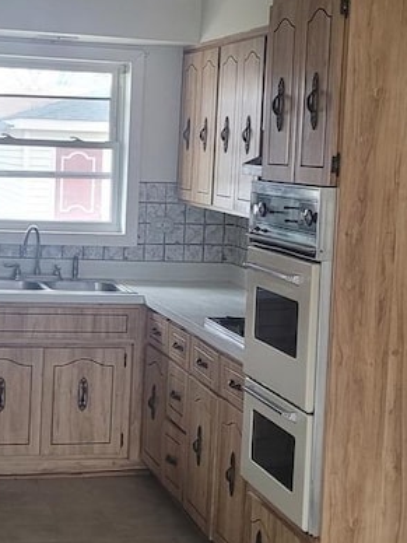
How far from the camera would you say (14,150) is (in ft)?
19.1

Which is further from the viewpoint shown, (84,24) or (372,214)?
(84,24)

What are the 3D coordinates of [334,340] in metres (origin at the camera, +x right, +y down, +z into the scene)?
(0.37, 0.19, 3.19)

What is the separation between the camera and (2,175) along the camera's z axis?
5824 mm

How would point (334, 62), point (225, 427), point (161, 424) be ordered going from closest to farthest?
point (334, 62) < point (225, 427) < point (161, 424)

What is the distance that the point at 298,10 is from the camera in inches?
134

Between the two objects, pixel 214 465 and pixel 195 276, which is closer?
pixel 214 465

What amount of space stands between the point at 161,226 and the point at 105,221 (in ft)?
0.98

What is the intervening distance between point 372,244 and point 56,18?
277cm

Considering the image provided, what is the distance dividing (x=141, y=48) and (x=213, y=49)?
1.93 feet

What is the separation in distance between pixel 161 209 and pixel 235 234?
0.43 metres

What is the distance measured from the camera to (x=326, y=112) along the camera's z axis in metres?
3.21

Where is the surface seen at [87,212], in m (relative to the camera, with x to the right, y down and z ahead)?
(-0.62, -0.32, 5.98)

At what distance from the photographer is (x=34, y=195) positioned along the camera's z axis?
5896 mm

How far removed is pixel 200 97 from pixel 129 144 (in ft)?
1.80

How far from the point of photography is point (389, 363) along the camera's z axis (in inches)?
128

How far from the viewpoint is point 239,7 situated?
5.06 m

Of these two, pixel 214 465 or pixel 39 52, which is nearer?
pixel 214 465

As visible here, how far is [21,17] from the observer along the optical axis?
17.7 feet

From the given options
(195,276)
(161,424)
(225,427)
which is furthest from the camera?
(195,276)

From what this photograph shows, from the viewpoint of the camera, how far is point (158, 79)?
5.94 meters

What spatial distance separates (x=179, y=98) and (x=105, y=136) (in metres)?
0.44

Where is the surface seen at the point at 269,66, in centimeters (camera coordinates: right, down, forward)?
(21, -66, 367)
